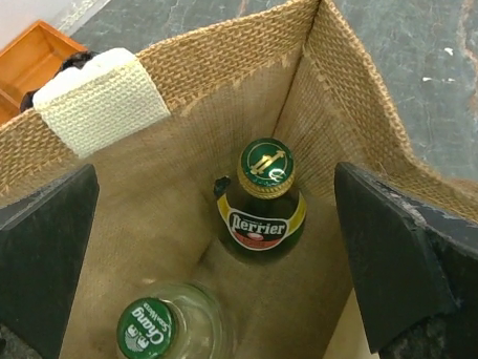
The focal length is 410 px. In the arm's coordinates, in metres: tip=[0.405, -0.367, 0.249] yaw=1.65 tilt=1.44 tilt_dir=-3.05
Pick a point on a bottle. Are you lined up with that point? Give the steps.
Bottle: at (261, 208)
Where the gripper would land if lowered vertically: (252, 285)
Gap right in the picture ≈ 0.015 m
Gap up in the picture ≈ 0.014 m
Picture right, in the arm's axes = (cos(yaw), sin(yaw)) = (cos(1.65), sin(1.65)) = (-0.079, 0.997)
Picture up, in the arm's axes = (-sin(yaw), cos(yaw)) = (-0.997, -0.079)
Move = gap right * picture right + gap up * picture up = 0.015 * (-0.079, 0.997) + 0.014 * (-0.997, -0.079) = (-0.015, 0.014) m
New position = tip + move = (0.405, -0.367) + (-0.015, 0.014) = (0.390, -0.353) m
Length of the move = sqrt((-0.015)^2 + 0.014^2) = 0.021 m
Lined up (within 0.02 m)? 0.021 >= 0.02, so no
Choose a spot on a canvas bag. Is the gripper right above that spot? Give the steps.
Canvas bag: at (164, 119)
Where the gripper would land if lowered vertically: (252, 285)
Gap right in the picture ≈ -0.020 m
Gap up in the picture ≈ 0.024 m
Picture right, in the arm's axes = (cos(yaw), sin(yaw)) = (cos(1.65), sin(1.65)) = (-0.079, 0.997)
Picture up, in the arm's axes = (-sin(yaw), cos(yaw)) = (-0.997, -0.079)
Move = gap right * picture right + gap up * picture up = -0.020 * (-0.079, 0.997) + 0.024 * (-0.997, -0.079) = (-0.022, -0.022) m
New position = tip + move = (0.405, -0.367) + (-0.022, -0.022) = (0.383, -0.389) m
Length of the move = sqrt((-0.022)^2 + (-0.022)^2) = 0.031 m
Lined up (within 0.02 m)? 0.031 >= 0.02, so no
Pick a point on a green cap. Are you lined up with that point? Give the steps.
Green cap: at (145, 330)
Where the gripper would land if lowered vertically: (252, 285)
Gap right in the picture ≈ -0.039 m
Gap up in the picture ≈ -0.046 m
Picture right, in the arm's axes = (cos(yaw), sin(yaw)) = (cos(1.65), sin(1.65)) = (-0.079, 0.997)
Picture up, in the arm's axes = (-sin(yaw), cos(yaw)) = (-0.997, -0.079)
Move = gap right * picture right + gap up * picture up = -0.039 * (-0.079, 0.997) + (-0.046) * (-0.997, -0.079) = (0.049, -0.035) m
New position = tip + move = (0.405, -0.367) + (0.049, -0.035) = (0.454, -0.402) m
Length of the move = sqrt(0.049^2 + (-0.035)^2) = 0.060 m
Lined up (within 0.02 m)? 0.060 >= 0.02, so no
